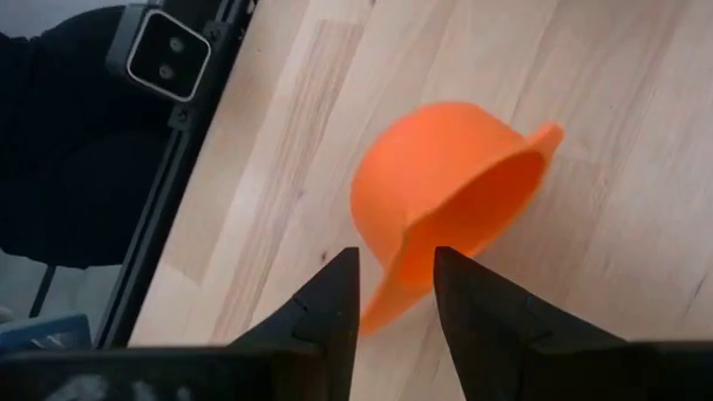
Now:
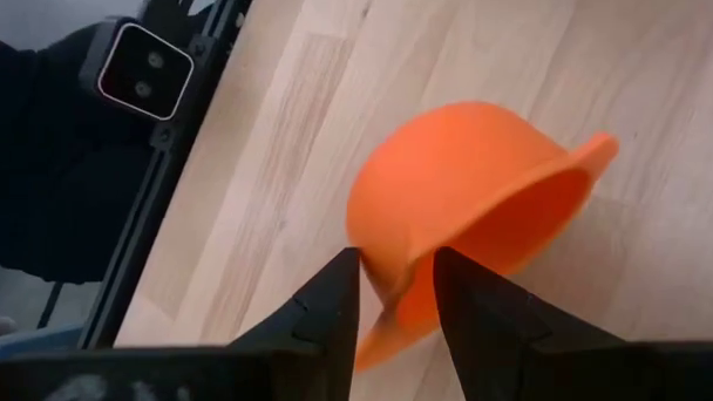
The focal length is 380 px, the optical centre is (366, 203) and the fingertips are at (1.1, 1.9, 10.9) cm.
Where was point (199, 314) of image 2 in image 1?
[223, 283]
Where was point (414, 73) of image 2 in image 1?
[419, 56]
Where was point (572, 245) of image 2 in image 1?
[556, 205]
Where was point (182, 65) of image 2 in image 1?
[200, 49]
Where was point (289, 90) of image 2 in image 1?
[302, 73]
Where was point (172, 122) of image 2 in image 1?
[191, 103]
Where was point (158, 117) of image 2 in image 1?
[179, 98]
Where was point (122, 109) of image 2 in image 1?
[144, 91]
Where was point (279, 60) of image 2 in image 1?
[292, 45]
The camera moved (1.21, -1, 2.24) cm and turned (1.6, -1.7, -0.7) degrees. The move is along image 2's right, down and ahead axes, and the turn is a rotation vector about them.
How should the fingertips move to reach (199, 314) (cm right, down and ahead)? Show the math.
Same point in image 1: (223, 283)
Lens distortion: small
With the camera's turn undone = (223, 283) rotated by (-1.6, 1.7, 0.7) degrees = (234, 292)
Parallax in x = 234 - 199 = 35 px
Pixels from centre = 234 - 366 = -132 px
Depth = (focal length * move right - pixels from centre * move ahead) / parallax = (380 * 1.21 - (-132) * 2.24) / 35 = (459.8 - (-295.68)) / 35 = 755.48 / 35 = 21.6 cm
Right of the camera = (x - centre x) * depth / focal length = (199 - 366) * 21.6 / 380 = -9.5 cm
Down from the camera = (y - centre y) * depth / focal length = (314 - 203) * 21.6 / 380 = 6.3 cm
Offset = (right, down, depth) - fingertips = (-9.5, 6.3, 21.6) - (1.1, 1.9, 10.9) = (-10.6, 4.4, 10.7) cm
Between the fingers? no
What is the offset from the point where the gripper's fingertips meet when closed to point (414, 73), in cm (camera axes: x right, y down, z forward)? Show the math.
Same point in image 1: (419, 56)
Lens distortion: small
With the camera's turn undone = (419, 56) rotated by (-1.6, 1.7, 0.7) degrees = (432, 68)
Parallax in x = 432 - 414 = 18 px
Pixels from centre = 432 - 366 = 66 px
Depth = (focal length * move right - pixels from centre * move ahead) / parallax = (380 * 1.21 - 66 * 2.24) / 18 = (459.8 - 147.84) / 18 = 311.96 / 18 = 17.3 cm
Right of the camera = (x - centre x) * depth / focal length = (414 - 366) * 17.3 / 380 = 2.2 cm
Down from the camera = (y - centre y) * depth / focal length = (73 - 203) * 17.3 / 380 = -5.9 cm
Offset = (right, down, depth) - fingertips = (2.2, -5.9, 17.3) - (1.1, 1.9, 10.9) = (1.1, -7.8, 6.4) cm
Between the fingers? no
